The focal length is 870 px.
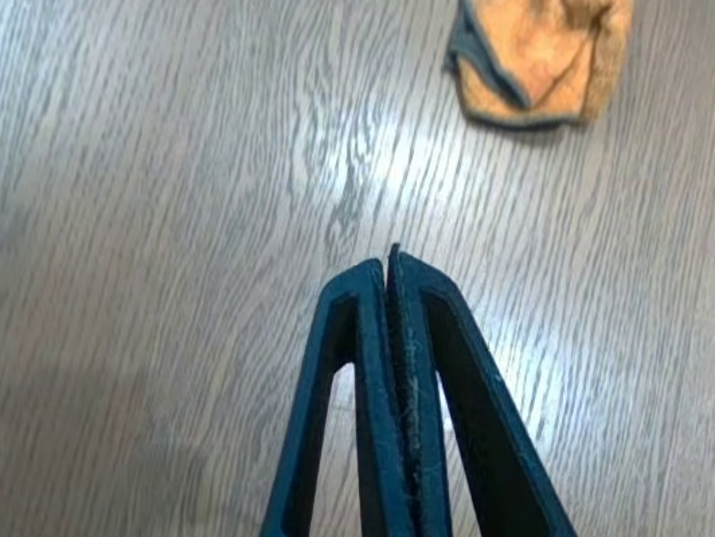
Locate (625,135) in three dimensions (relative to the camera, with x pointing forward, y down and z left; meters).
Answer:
(0.664, -0.100, -0.199)

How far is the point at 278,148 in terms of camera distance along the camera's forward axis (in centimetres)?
63.9

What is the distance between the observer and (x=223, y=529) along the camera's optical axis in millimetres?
594

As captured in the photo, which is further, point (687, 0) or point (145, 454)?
point (687, 0)

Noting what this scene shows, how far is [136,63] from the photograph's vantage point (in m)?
0.640

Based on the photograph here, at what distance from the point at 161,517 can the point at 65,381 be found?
0.119m

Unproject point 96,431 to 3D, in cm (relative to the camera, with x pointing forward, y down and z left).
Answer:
(59.8, 11.5, 18.9)

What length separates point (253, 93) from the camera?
64.4 centimetres

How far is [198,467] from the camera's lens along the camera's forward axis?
600mm

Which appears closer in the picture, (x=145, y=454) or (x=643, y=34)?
(x=145, y=454)

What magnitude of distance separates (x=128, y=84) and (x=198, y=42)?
6.1 cm

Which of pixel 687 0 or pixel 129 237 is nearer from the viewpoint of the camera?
pixel 129 237

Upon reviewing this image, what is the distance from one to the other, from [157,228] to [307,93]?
0.149 meters

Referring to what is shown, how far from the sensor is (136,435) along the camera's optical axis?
23.62 inches

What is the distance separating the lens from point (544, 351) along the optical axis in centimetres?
62.4

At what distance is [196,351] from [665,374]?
0.339m

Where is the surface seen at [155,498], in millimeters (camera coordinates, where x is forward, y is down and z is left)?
(594, 162, 146)

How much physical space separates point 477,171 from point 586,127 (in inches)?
3.60

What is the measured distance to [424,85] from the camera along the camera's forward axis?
0.655 metres

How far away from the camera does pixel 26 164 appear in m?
0.622

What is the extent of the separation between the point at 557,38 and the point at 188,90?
10.58 inches
